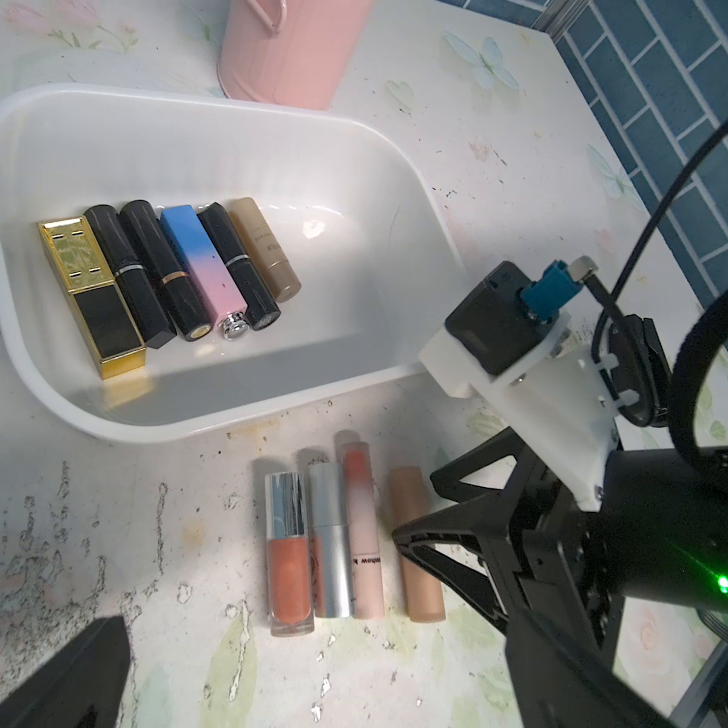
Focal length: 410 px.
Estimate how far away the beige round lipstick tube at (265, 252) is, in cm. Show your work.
Actual span ≈ 7.0 cm
Endpoints: (235, 201), (291, 297)
Span in the image = √((291 - 235)² + (297 - 201)²) = 111 px
Depth = focal length × actual span / span in the image = 410 × 7.0 / 111 = 25.9 cm
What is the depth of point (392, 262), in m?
0.30
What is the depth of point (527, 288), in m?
0.16
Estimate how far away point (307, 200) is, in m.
0.30
